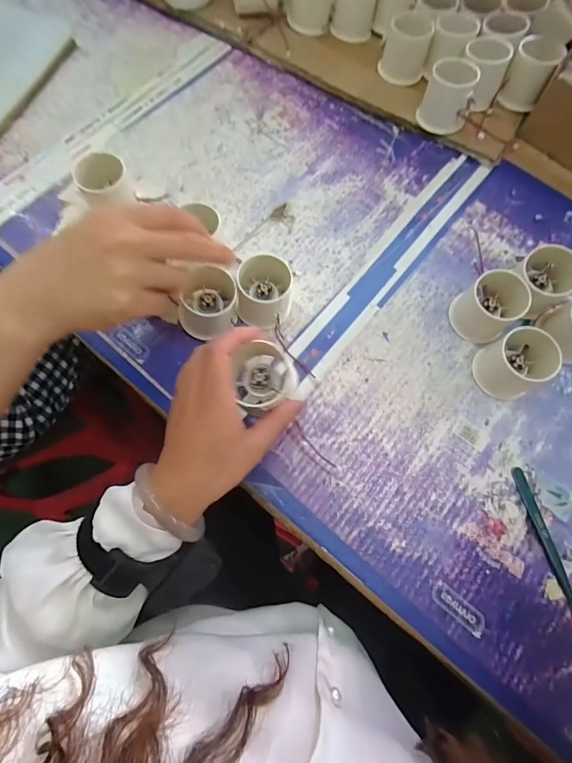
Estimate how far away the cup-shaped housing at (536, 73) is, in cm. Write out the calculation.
Edges: (549, 36), (506, 109)
True span ≈ 10.0 cm
Span in the image = √((549 - 506)² + (109 - 36)²) = 85 px
Focal length ≈ 380 px
Distance from the camera = focal length × true span / span in the image = 380 × 10.0 / 85 = 44.7 cm
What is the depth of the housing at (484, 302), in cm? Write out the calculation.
Edges: (457, 334), (521, 278)
True span ≈ 8.3 cm
Span in the image = √((521 - 457)² + (334 - 278)²) = 85 px
Distance from the camera = focal length × true span / span in the image = 380 × 8.3 / 85 = 37.1 cm
